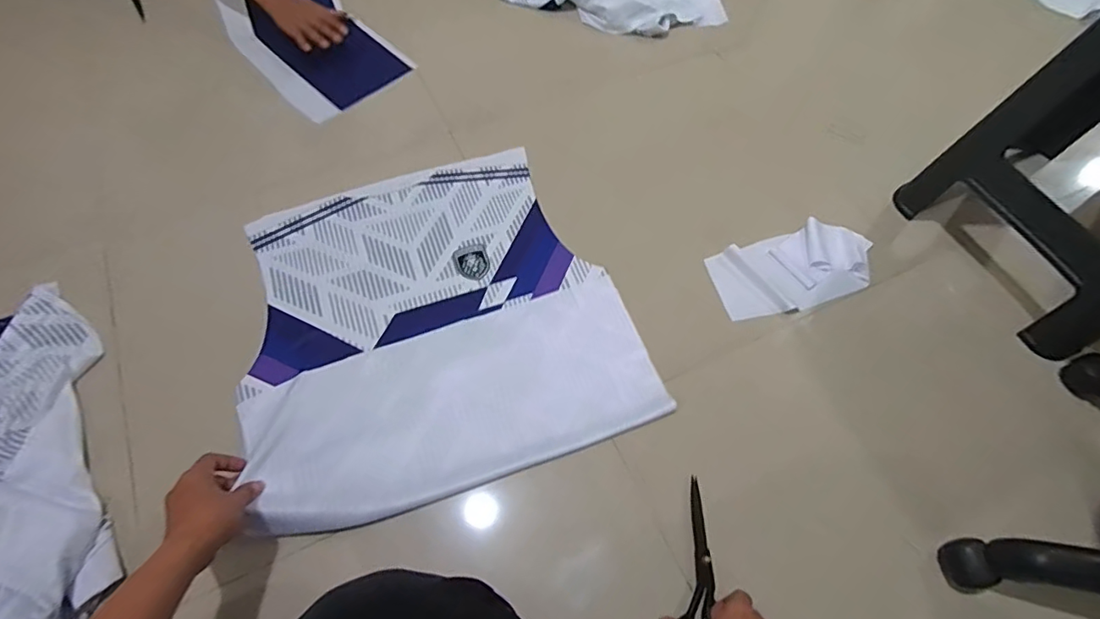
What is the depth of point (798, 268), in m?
0.896
